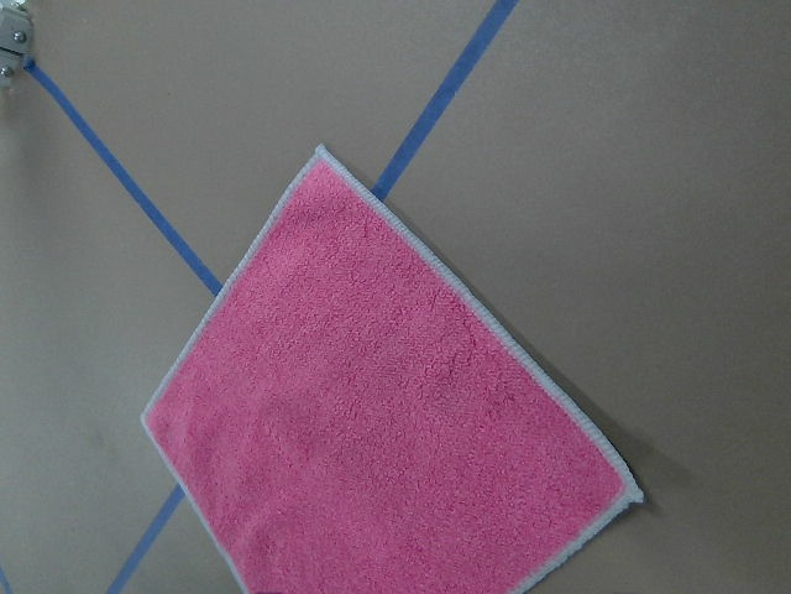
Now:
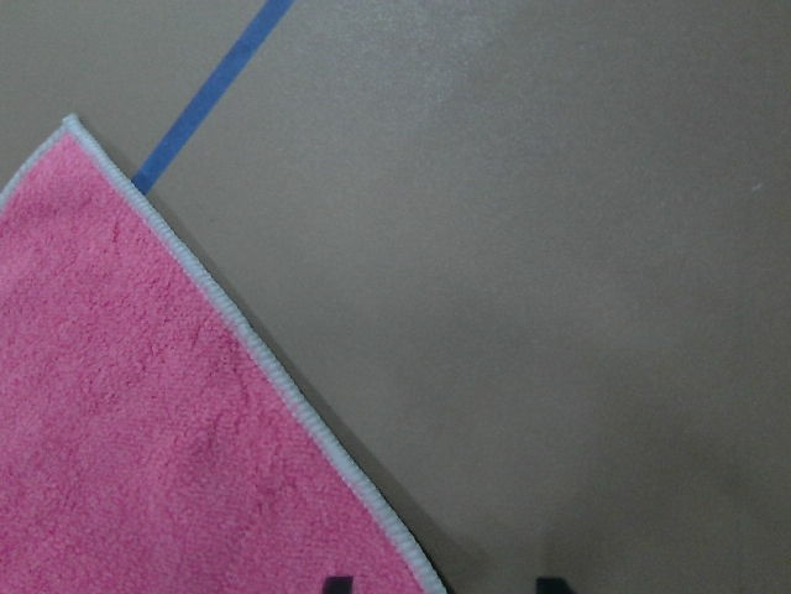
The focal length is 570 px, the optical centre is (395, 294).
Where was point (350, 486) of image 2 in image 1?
[554, 399]
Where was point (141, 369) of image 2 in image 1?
[395, 324]
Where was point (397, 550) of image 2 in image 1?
[590, 439]
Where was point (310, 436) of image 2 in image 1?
[523, 367]
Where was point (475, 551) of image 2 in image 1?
[644, 439]
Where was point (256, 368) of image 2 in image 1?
[479, 322]
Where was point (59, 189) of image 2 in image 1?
[320, 201]
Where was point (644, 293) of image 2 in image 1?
[769, 264]
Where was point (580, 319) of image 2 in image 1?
[720, 283]
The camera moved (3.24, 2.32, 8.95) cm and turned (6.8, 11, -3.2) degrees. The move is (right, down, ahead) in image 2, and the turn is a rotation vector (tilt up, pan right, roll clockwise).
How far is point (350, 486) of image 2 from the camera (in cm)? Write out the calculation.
Same point in image 1: (554, 399)
Lens distortion: small
With the camera's turn undone = (554, 399) rotated by (-6.8, -11, 3.2) degrees = (436, 472)
Shift in x = 436 − 350 = 86 px
Pixels from centre = 436 − 395 = 41 px
Depth = (focal length × move right − pixels from centre × move ahead) ÷ shift = (570 × 3.24 − 41 × 8.95) ÷ 86 = (1846.8 − 366.95) ÷ 86 = 1479.85 ÷ 86 = 17.2 cm
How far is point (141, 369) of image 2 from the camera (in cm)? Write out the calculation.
Same point in image 1: (395, 324)
Lens distortion: small
With the camera's turn undone = (395, 324) rotated by (-6.8, -11, 3.2) degrees = (280, 391)
Shift in x = 280 − 141 = 139 px
Pixels from centre = 280 − 395 = -115 px
Depth = (focal length × move right − pixels from centre × move ahead) ÷ shift = (570 × 3.24 − (-115) × 8.95) ÷ 139 = (1846.8 − (-1029.25)) ÷ 139 = 2876.05 ÷ 139 = 20.7 cm
